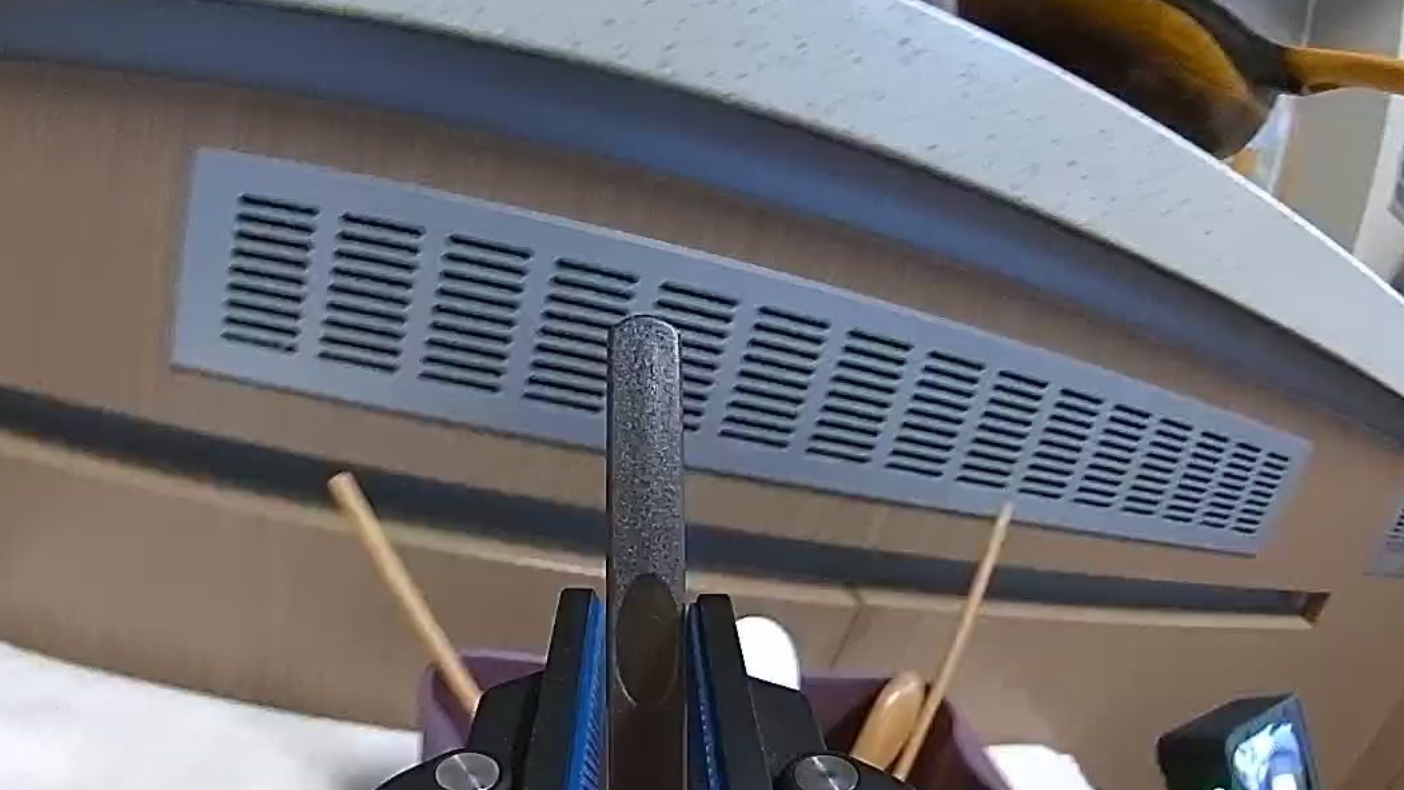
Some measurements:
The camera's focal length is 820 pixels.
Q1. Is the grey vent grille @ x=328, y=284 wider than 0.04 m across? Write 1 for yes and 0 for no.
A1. 1

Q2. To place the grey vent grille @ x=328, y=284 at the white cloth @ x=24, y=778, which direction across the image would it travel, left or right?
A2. left

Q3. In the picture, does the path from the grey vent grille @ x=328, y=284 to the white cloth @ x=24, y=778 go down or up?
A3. down

